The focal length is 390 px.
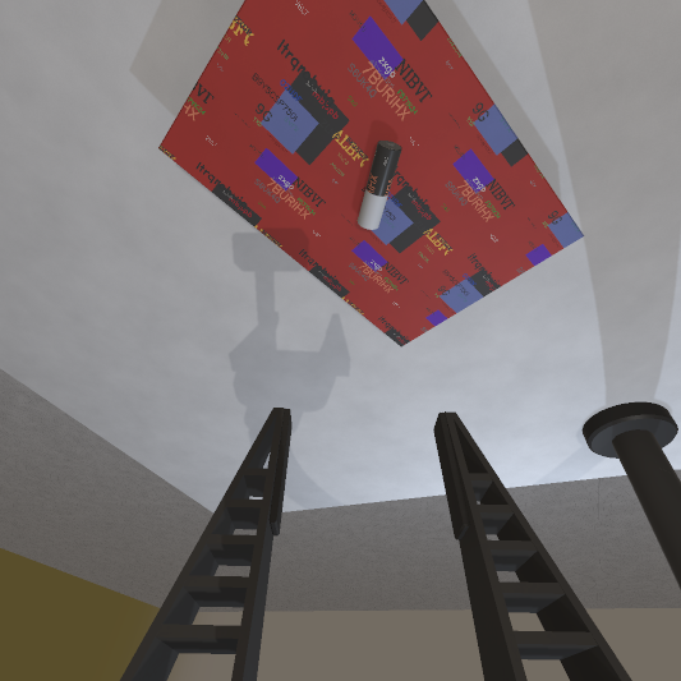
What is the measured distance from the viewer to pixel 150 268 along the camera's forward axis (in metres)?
0.36

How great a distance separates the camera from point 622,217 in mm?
291

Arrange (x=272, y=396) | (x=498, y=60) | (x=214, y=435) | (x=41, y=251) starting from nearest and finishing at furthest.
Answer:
(x=498, y=60), (x=41, y=251), (x=272, y=396), (x=214, y=435)

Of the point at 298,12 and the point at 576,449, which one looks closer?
the point at 298,12

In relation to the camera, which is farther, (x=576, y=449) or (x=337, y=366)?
(x=576, y=449)

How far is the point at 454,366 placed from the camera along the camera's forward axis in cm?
41.5

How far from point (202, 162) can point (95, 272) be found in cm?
19.7

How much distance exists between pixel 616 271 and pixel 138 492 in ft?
9.23

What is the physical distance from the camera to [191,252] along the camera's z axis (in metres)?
0.34

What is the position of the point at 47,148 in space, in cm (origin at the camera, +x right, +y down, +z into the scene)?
(-21.9, -14.3, 28.7)

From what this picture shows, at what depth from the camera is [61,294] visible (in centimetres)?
38.7

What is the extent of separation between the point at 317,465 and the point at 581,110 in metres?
0.52

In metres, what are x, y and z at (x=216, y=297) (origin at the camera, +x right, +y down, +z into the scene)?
(-0.120, -0.042, 0.374)

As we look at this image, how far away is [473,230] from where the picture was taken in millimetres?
258

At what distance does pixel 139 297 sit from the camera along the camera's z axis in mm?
381

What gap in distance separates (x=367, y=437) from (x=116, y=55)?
0.46m

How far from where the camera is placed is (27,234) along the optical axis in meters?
0.34
